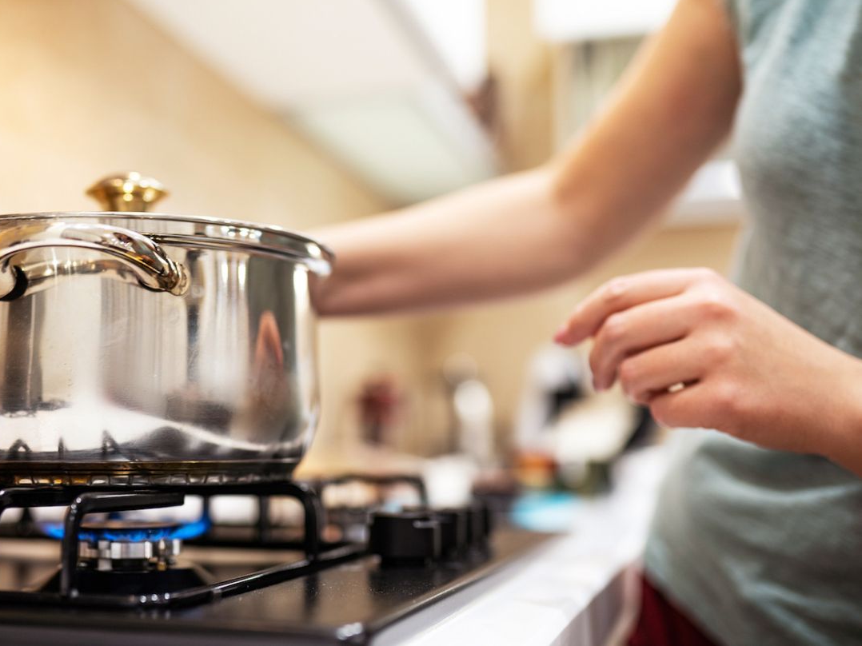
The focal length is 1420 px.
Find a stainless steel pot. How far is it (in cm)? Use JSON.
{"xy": [116, 344], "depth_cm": 68.6}
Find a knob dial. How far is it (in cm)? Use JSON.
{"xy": [405, 537], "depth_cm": 79.0}
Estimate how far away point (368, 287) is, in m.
1.053
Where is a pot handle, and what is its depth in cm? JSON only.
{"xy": [73, 237], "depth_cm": 65.7}
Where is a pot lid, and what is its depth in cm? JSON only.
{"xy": [133, 219], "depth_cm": 68.8}
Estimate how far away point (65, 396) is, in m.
0.681
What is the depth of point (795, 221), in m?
0.887
